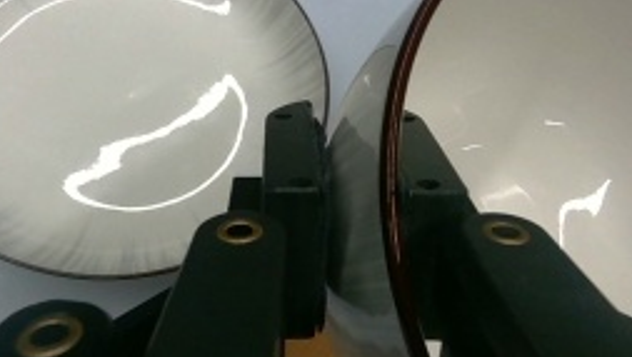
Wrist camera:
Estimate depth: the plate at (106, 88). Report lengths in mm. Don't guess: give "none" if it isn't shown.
About 254 millimetres
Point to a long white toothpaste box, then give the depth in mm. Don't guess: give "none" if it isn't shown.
none
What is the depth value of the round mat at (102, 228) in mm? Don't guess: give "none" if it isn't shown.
none
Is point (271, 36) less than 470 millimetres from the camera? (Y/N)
Y
